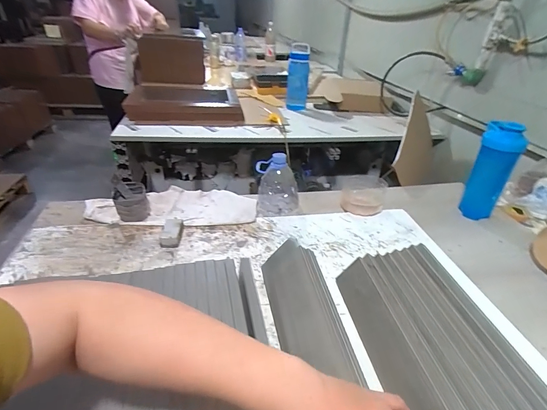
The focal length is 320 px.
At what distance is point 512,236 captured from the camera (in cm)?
73.3

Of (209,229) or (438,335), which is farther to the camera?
(209,229)

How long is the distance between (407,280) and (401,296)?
4.0cm

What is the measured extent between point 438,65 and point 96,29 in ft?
7.126

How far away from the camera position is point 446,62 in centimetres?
128.7

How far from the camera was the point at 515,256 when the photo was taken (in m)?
0.665

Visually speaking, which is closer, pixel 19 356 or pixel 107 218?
pixel 19 356

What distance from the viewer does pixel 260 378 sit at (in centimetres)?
24.6

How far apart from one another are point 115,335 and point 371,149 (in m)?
1.773

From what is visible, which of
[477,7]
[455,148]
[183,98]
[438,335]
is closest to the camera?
[438,335]

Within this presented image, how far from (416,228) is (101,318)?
0.668 m

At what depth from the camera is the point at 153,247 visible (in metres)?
0.635

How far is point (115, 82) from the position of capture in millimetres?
2440

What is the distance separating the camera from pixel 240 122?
4.774 feet

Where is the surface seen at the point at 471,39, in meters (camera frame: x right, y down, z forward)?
(0.750, -0.628, 1.235)

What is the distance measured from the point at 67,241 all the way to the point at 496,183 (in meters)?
0.942

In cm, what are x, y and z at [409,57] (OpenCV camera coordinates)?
(59.6, -64.7, 143.0)

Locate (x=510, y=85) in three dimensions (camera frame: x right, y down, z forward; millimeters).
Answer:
(816, -410, 1111)

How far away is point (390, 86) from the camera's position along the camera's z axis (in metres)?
1.631

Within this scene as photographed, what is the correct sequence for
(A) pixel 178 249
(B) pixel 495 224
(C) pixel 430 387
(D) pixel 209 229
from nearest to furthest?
1. (C) pixel 430 387
2. (A) pixel 178 249
3. (D) pixel 209 229
4. (B) pixel 495 224

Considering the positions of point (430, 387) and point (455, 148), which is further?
point (455, 148)

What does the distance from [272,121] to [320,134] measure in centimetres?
22.8

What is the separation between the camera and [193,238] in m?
0.669
